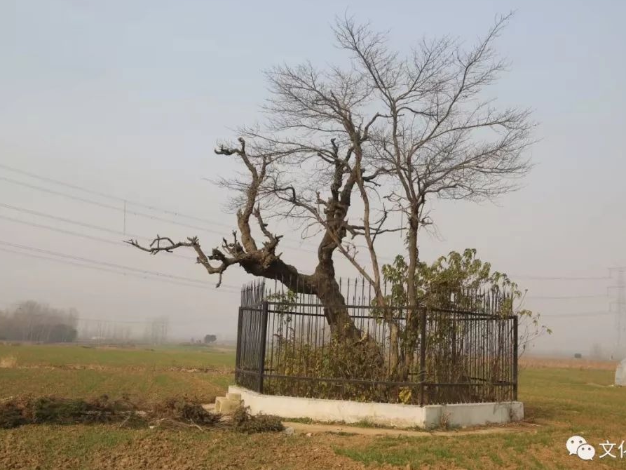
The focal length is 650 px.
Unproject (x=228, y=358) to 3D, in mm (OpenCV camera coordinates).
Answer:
(-7560, 11151, 58981)

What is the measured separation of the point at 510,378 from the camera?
14.2m

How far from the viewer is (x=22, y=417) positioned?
438 inches

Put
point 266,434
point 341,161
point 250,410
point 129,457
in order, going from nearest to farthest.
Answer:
point 129,457 → point 266,434 → point 250,410 → point 341,161

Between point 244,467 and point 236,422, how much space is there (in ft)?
7.93

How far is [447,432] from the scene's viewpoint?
11803 millimetres

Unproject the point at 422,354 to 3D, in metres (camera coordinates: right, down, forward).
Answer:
(2.09, 2.28, 12.36)

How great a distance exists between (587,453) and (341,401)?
173 inches

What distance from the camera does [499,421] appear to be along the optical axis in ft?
43.3

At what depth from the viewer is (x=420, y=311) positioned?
12.9m

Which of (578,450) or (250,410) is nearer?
(578,450)

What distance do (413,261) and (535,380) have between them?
24004 mm

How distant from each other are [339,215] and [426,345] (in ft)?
14.4

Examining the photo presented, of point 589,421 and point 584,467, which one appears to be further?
point 589,421

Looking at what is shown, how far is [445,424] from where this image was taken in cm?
1202

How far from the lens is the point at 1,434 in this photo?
10.4m

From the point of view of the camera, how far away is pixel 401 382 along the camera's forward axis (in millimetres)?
12352

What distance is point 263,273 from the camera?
14828 millimetres

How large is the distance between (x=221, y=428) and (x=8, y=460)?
140 inches

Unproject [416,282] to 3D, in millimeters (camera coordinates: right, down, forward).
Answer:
(2291, 1044, 14263)

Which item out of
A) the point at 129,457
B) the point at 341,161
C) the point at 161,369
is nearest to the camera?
the point at 129,457

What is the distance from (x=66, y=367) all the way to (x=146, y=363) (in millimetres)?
9981

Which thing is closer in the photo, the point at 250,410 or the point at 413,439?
the point at 413,439
